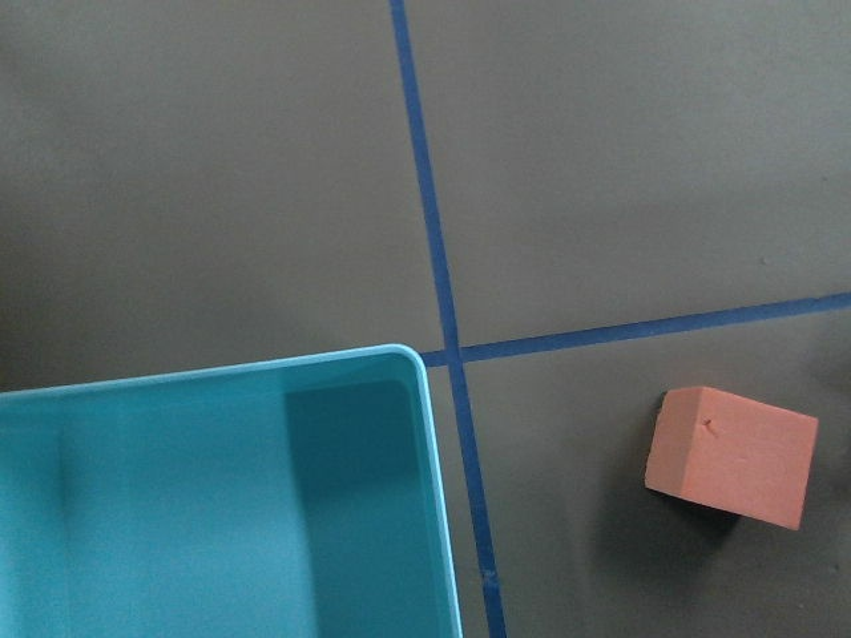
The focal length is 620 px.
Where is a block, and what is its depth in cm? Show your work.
Pixel: (731, 452)
Endpoints: (718, 508), (748, 399)
Apparent size = √((748 - 718)² + (508 - 399)²) = 113 px
True size ≈ 5.9 cm
Distance from the camera = focal length · true size / apparent size = 620 · 5.9 / 113 = 32.4 cm
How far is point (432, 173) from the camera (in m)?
0.393
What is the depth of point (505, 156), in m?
0.395
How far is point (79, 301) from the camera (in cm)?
38.2
